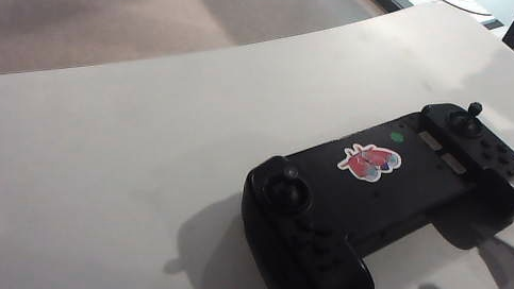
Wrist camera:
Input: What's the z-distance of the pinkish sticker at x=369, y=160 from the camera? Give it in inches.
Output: 13.7 in.
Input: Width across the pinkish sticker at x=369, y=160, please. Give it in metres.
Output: 0.036 m.
